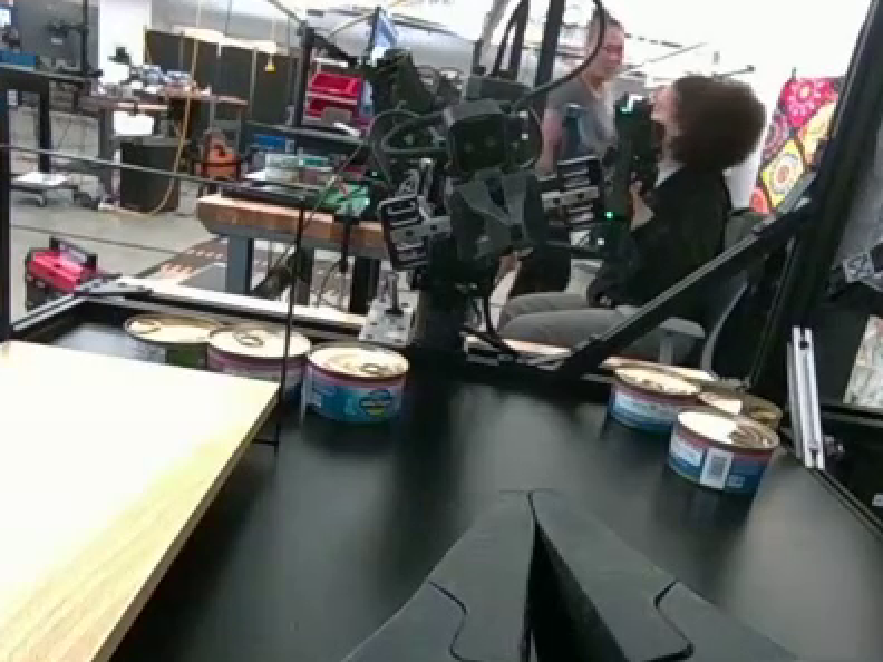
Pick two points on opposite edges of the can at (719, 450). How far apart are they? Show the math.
Actual span ≈ 7.9 cm
Edge pixels: (671, 438), (768, 463)
Span in pixels = √((768 − 671)² + (463 − 438)²) = 100 px
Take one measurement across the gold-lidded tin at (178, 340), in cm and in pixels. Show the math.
Actual span ≈ 6.2 cm
Edge pixels: (131, 334), (206, 344)
Span in pixels = √((206 − 131)² + (344 − 334)²) = 76 px
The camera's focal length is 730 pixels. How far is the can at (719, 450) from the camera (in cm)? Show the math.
Depth = focal length × actual span ÷ span in pixels = 730 × 7.9 ÷ 100 = 57.7 cm
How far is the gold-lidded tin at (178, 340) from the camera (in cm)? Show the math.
Depth = focal length × actual span ÷ span in pixels = 730 × 6.2 ÷ 76 = 59.6 cm
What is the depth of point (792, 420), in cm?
73.0
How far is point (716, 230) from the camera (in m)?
2.037
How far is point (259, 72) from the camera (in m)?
3.865
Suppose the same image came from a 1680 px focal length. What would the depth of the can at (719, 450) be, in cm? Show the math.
Depth = focal length × actual span ÷ span in pixels = 1680 × 7.9 ÷ 100 = 132.7 cm
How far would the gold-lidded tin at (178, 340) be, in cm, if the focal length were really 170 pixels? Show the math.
Depth = focal length × actual span ÷ span in pixels = 170 × 6.2 ÷ 76 = 13.9 cm
